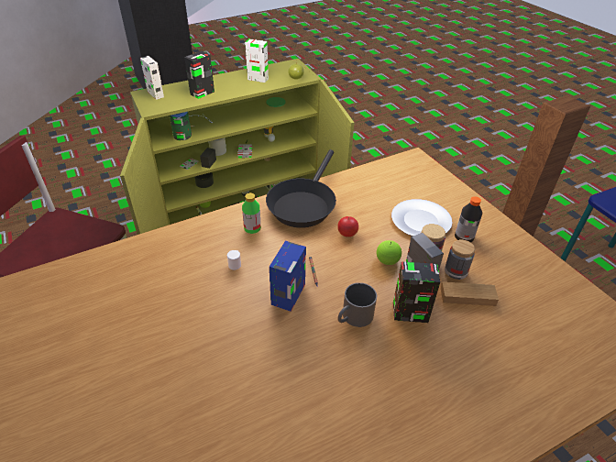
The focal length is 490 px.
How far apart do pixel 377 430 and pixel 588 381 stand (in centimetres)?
54.7

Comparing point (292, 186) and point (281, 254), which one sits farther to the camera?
point (292, 186)

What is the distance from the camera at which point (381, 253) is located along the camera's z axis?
148.6 cm

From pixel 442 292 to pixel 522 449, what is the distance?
0.451 metres

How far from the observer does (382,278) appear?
58.40 inches

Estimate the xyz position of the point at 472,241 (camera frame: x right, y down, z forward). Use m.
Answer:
(0.526, 0.034, 1.608)

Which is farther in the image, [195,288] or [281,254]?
[195,288]

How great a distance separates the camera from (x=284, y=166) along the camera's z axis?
8.903 feet

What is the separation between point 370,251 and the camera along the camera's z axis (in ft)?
5.138

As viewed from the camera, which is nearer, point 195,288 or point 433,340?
point 433,340

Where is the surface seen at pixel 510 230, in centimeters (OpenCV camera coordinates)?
(66.2, -0.1, 165.1)

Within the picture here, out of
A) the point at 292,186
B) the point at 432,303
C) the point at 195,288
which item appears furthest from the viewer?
the point at 292,186

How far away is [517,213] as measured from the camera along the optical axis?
99.80 inches

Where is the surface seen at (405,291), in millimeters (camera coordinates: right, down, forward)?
(251, 157, 1286)

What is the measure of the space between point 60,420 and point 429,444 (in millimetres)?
848

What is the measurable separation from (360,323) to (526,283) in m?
0.527

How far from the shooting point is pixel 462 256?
1419 mm

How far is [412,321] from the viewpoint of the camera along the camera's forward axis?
1364 mm

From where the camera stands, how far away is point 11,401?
1161mm

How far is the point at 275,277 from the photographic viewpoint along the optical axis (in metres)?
1.310

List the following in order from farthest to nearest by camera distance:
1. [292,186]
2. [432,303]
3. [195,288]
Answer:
1. [292,186]
2. [195,288]
3. [432,303]

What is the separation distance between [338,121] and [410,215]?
70.2 cm

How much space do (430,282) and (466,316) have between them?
0.688ft
